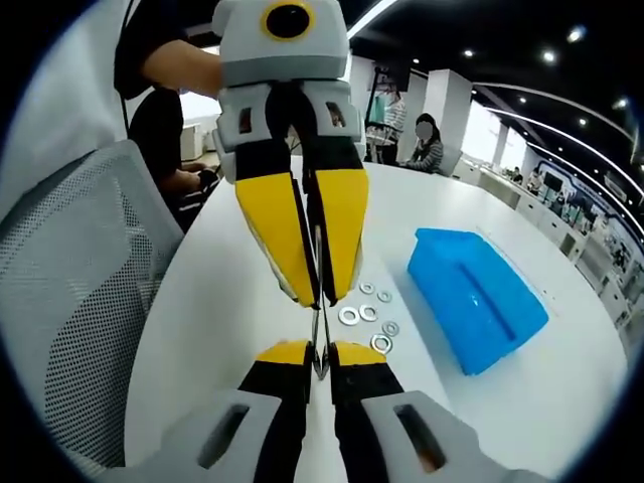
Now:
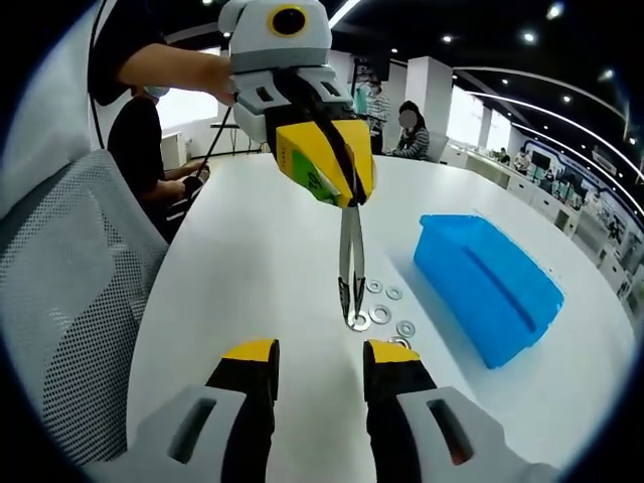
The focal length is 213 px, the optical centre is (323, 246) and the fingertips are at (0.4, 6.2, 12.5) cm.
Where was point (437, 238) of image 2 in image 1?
[430, 251]
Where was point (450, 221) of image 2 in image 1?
[445, 236]
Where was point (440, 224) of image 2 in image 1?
[434, 238]
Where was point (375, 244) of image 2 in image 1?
[374, 250]
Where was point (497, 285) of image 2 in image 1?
[485, 299]
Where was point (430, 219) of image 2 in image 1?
[425, 233]
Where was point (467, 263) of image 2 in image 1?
[458, 276]
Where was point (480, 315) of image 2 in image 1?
[461, 324]
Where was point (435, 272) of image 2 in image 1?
[425, 282]
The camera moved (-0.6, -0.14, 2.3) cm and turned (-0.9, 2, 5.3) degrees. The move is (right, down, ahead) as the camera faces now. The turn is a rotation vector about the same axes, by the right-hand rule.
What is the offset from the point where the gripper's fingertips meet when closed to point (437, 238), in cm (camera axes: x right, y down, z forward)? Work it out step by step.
Match in image 1: (430, 251)
Lens distortion: too large to triangulate
Depth ≈ 18.3 cm
Right of the camera ≈ 10.9 cm
Down from the camera ≈ -0.7 cm
Offset = (right, down, depth) − fingertips = (10.9, -0.7, 18.3) − (0.4, 6.2, 12.5) = (10.5, -6.9, 5.8) cm
If I closed now, would that point be between the fingertips? no
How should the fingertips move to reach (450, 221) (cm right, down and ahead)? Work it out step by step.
Match in image 1: (445, 236)
Lens distortion: too large to triangulate
Depth ≈ 21.5 cm
Right of the camera ≈ 14.8 cm
Down from the camera ≈ -2.8 cm
Offset = (right, down, depth) − fingertips = (14.8, -2.8, 21.5) − (0.4, 6.2, 12.5) = (14.4, -9.0, 9.0) cm
If I closed now, would that point be between the fingertips? no
